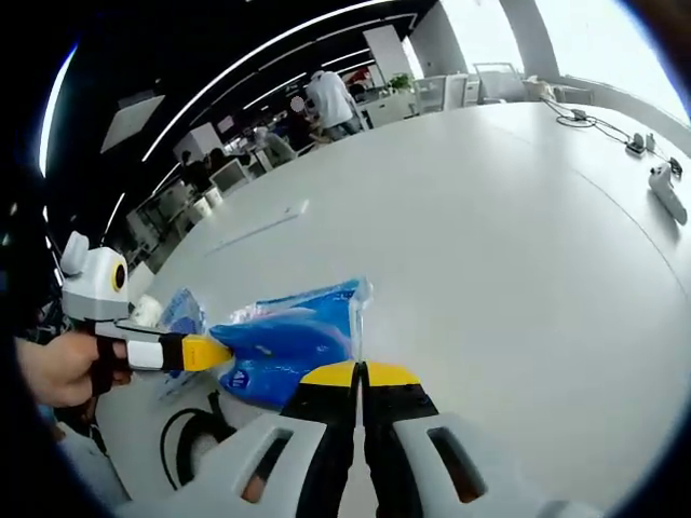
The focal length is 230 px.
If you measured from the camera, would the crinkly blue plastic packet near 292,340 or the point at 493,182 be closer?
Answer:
crinkly blue plastic packet near 292,340
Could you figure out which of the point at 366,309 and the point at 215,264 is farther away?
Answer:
point at 215,264
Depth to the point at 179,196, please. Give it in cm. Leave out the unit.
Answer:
384.8
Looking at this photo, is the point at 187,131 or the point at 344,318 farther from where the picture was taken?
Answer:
point at 187,131
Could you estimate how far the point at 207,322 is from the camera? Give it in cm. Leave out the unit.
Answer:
25.4
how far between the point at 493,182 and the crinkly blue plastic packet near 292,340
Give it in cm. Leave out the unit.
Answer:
28.5
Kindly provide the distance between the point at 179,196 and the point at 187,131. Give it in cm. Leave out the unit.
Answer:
163.5
